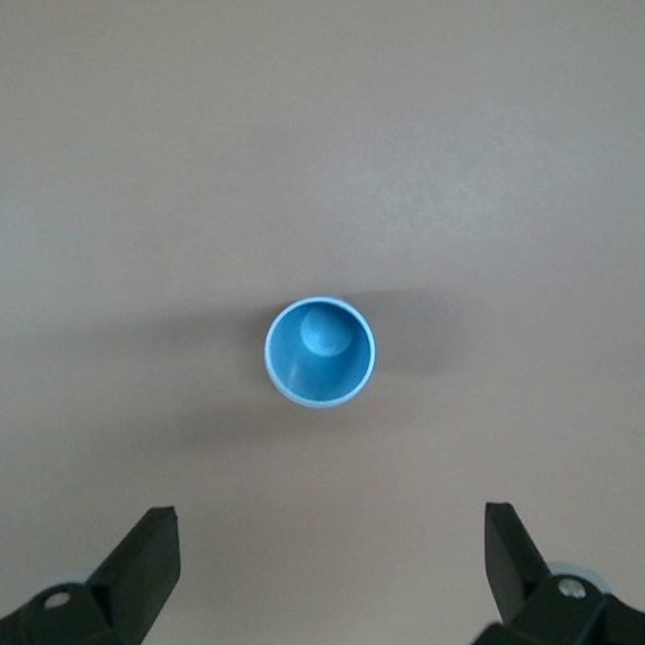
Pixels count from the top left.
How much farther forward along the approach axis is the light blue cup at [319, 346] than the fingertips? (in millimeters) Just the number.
297
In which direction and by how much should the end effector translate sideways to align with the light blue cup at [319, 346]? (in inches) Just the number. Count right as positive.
-1.1
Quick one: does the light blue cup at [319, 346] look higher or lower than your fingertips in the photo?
higher
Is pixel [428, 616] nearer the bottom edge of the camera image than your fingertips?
yes
